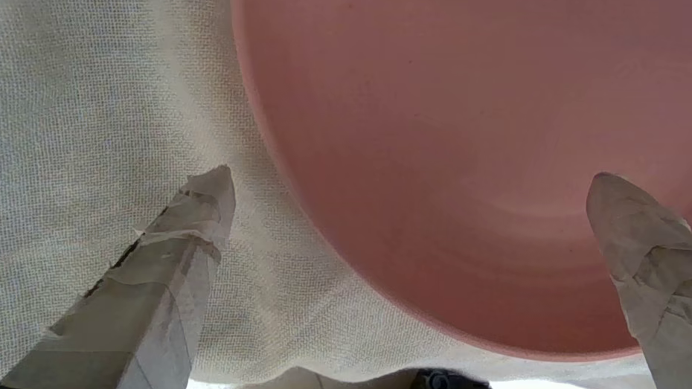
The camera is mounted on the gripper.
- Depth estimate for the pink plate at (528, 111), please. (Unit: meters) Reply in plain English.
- The camera sees the pink plate at (528, 111) at a depth of 0.150 m.
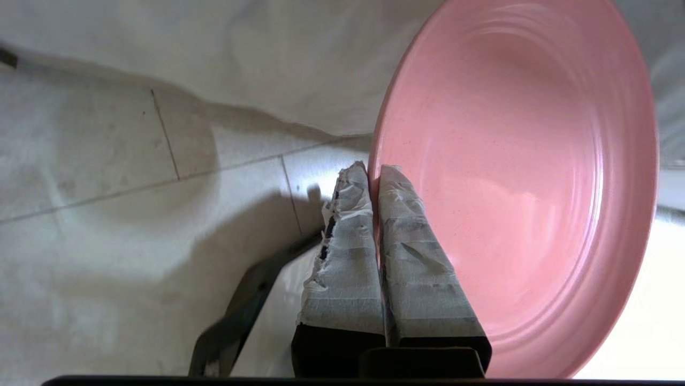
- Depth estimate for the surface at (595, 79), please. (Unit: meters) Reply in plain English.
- The camera sees the surface at (595, 79) at a depth of 0.191 m.
